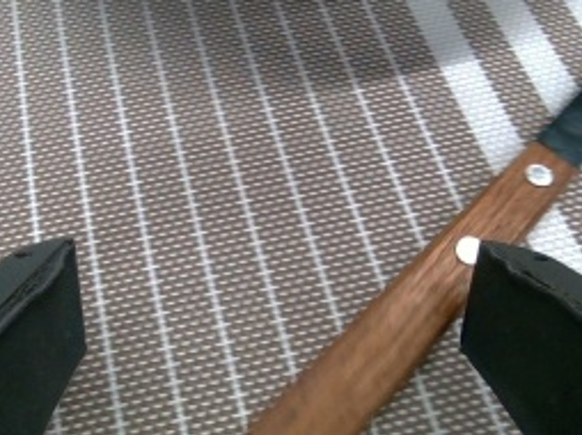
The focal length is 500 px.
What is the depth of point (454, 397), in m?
0.10
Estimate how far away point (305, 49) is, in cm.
14.1
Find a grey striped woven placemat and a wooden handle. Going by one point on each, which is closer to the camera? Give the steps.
Grey striped woven placemat: at (250, 143), depth ≈ 12.9 cm
Wooden handle: at (305, 429), depth ≈ 9.8 cm
Depths: 9.8 < 12.9
Closer to the camera: wooden handle
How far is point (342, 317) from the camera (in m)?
0.11
